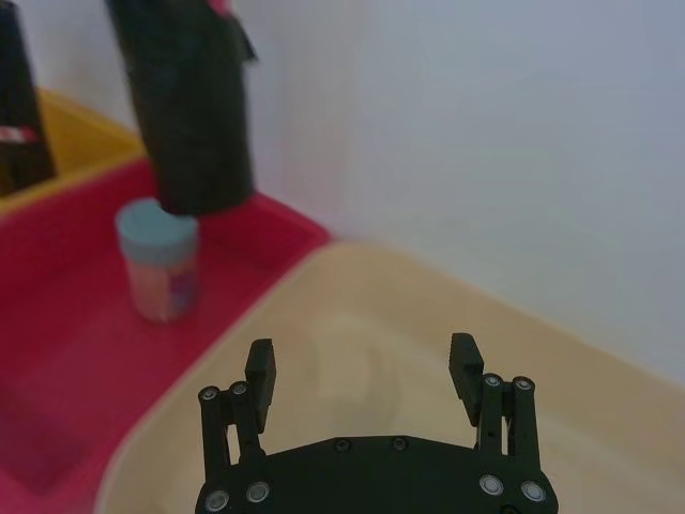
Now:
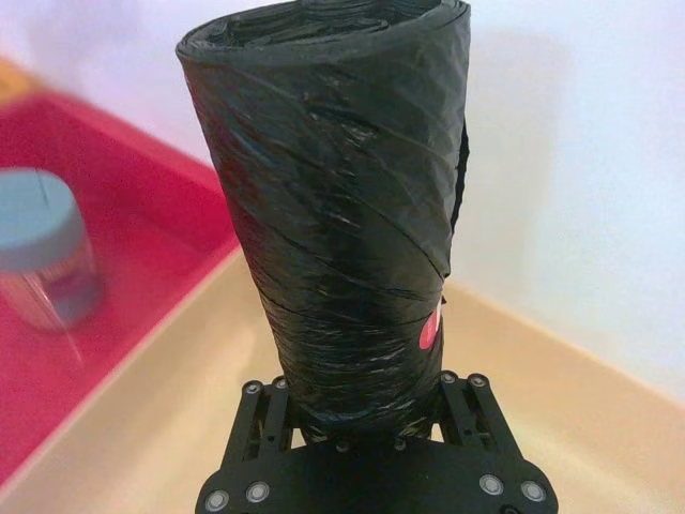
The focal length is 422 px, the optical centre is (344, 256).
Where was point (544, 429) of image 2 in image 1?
[546, 411]
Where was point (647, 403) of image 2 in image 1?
[621, 376]
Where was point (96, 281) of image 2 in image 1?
[194, 287]
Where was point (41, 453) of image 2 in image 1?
[192, 372]
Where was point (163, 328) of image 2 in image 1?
[261, 305]
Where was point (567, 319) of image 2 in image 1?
[554, 310]
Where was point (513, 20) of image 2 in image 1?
[499, 103]
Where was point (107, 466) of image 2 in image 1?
hidden
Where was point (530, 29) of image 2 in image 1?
[509, 107]
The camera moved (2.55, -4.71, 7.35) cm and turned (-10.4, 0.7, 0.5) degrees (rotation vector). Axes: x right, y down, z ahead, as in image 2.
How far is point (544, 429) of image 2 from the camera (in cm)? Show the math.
Match in image 1: (546, 411)
Lens distortion: small
With the camera's turn undone = (546, 411) rotated by (10.4, -0.7, -0.5) degrees = (531, 326)
Disparity in y = 326 - 429 = -103 px
Pixels from centre = 326 - 256 = 70 px
Depth = (focal length · move down - pixels from centre · move ahead) / disparity = (422 · (-4.71) - 70 · 7.35) / (-103) = (-1987.62 - 514.5) / (-103) = -2502.12 / (-103) = 24.3 cm
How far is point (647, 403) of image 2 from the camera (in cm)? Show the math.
Match in image 1: (621, 376)
Lens distortion: small
With the camera's turn undone = (621, 376) rotated by (10.4, -0.7, -0.5) degrees = (605, 294)
Disparity in y = 294 - 403 = -109 px
Pixels from centre = 294 - 256 = 38 px
Depth = (focal length · move down - pixels from centre · move ahead) / disparity = (422 · (-4.71) - 38 · 7.35) / (-109) = (-1987.62 - 279.3) / (-109) = -2266.92 / (-109) = 20.8 cm
